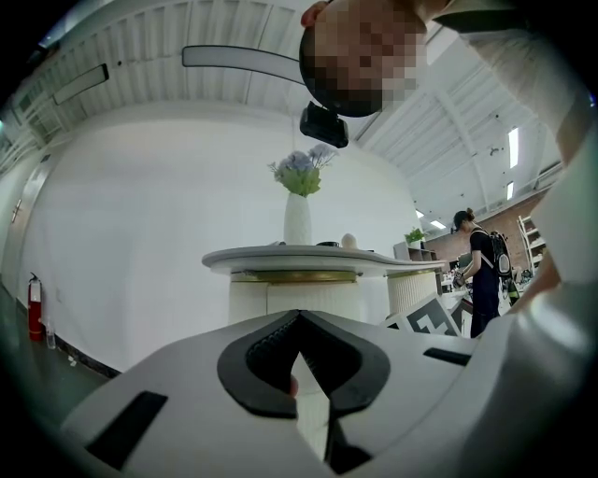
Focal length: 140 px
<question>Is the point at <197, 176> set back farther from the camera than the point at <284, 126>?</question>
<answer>No.</answer>
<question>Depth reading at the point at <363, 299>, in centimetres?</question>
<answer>98.1 centimetres.</answer>
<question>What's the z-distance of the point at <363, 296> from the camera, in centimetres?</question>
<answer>99.3 centimetres.</answer>
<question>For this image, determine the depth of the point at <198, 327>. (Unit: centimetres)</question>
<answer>54.5 centimetres.</answer>
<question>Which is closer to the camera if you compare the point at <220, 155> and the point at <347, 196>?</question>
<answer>The point at <220, 155>.</answer>
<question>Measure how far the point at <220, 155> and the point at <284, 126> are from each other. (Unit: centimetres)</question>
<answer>82.4 centimetres.</answer>
